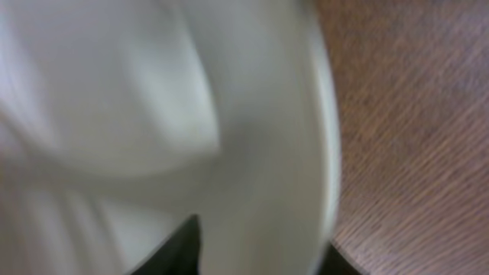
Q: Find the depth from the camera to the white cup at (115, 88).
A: roughly 0.122 meters
